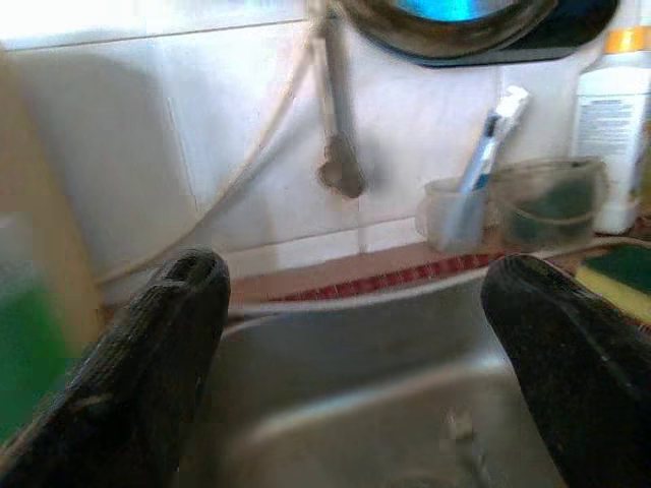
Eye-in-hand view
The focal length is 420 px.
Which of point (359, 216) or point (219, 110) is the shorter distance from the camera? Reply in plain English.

Of point (359, 216) and point (219, 110), nearest the camera position is point (219, 110).

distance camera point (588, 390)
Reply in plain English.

The camera is separated from point (588, 390) by 0.067 m.

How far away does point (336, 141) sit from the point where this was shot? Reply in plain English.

The camera sees point (336, 141) at a depth of 0.397 m.

